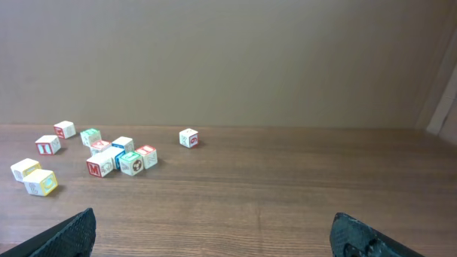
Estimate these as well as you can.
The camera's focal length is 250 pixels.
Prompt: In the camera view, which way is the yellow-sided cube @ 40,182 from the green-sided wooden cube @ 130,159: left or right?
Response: left

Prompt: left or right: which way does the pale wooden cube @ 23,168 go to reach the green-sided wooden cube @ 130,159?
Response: right

